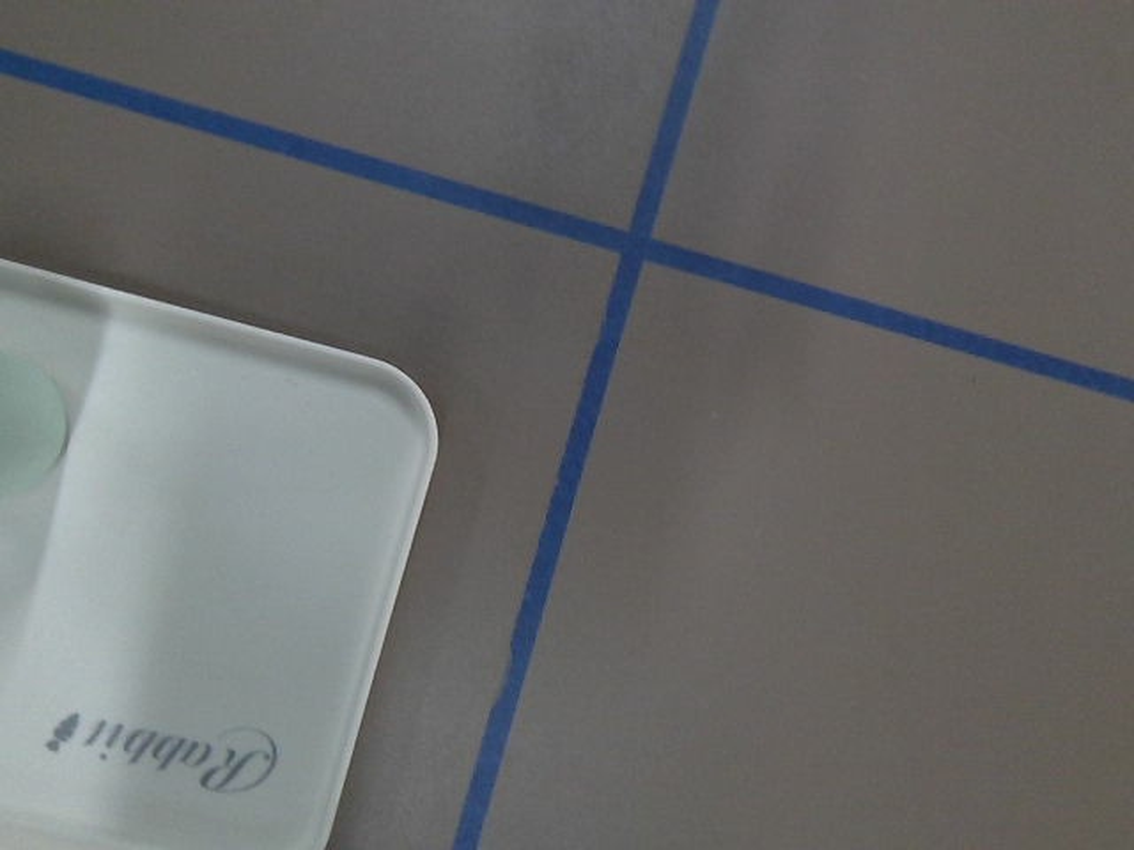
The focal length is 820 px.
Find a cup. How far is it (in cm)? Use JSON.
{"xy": [22, 427], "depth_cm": 32.6}
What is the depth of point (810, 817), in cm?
35.4
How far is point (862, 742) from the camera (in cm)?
35.7
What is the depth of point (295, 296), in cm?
33.9
